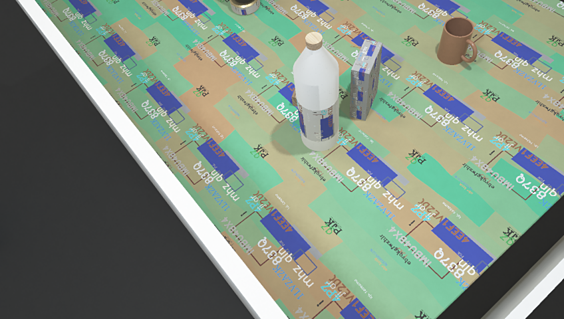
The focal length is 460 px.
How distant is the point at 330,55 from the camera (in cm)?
85.4

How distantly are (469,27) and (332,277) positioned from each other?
2.223 ft

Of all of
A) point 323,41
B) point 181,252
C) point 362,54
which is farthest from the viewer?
point 181,252

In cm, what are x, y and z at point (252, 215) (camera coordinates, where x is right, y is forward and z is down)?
(-6.4, 99.0, 12.2)

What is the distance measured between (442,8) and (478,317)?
96.1 cm

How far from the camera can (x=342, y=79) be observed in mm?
1158

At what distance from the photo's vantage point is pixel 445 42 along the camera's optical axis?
1.100 meters

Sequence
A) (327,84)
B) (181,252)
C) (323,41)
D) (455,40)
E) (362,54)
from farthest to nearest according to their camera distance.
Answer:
1. (181,252)
2. (323,41)
3. (455,40)
4. (362,54)
5. (327,84)

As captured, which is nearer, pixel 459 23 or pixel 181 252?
pixel 459 23

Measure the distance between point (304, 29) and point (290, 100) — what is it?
0.246 metres

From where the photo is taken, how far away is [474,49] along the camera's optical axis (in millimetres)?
1069

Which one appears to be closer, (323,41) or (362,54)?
(362,54)

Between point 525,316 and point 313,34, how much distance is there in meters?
0.587

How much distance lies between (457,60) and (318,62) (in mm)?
476

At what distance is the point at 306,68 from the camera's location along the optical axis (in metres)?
0.846

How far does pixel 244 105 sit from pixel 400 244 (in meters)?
0.506

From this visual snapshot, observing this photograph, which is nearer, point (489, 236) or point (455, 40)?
point (489, 236)

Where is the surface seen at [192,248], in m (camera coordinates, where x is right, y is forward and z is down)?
(-0.330, 1.689, 0.328)

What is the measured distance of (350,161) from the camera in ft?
3.392

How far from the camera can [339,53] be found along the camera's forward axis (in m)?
1.204

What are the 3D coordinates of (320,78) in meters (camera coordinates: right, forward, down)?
(0.072, 0.850, -0.151)

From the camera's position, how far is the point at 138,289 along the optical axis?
1.630 metres

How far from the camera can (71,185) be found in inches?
74.32
